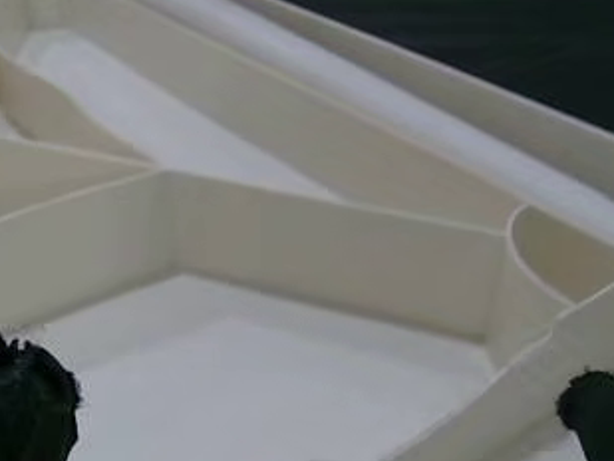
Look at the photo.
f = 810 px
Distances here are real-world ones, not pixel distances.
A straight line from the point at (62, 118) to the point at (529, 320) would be 7.9 inches long.
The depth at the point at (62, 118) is 12.5 inches.
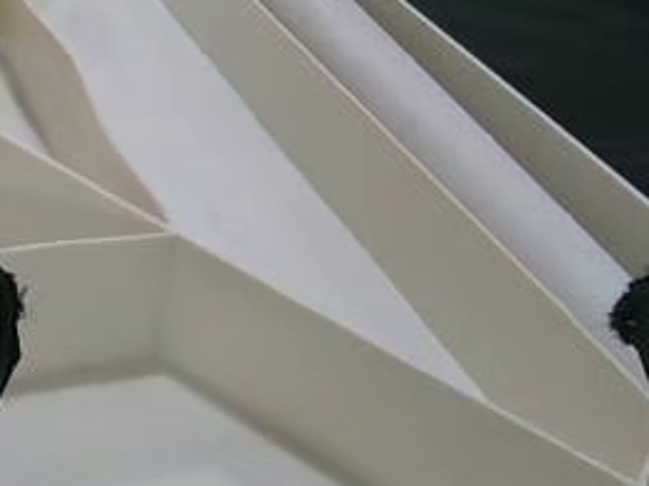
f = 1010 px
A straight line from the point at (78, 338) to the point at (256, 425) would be 1.6 inches long.
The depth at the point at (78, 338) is 8.3 inches.
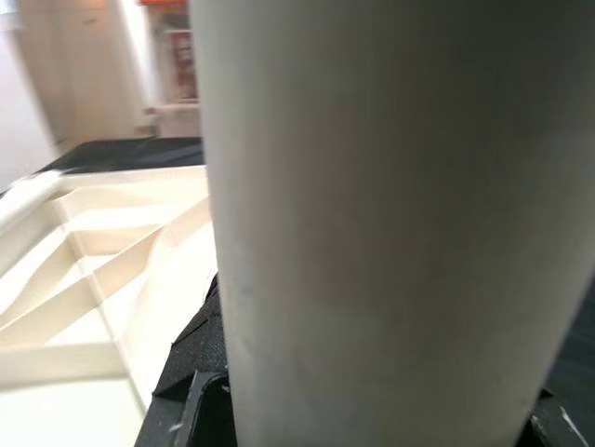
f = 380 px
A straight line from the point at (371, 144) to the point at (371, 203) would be 0.3 inches long.
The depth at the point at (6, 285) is 11.2 inches.
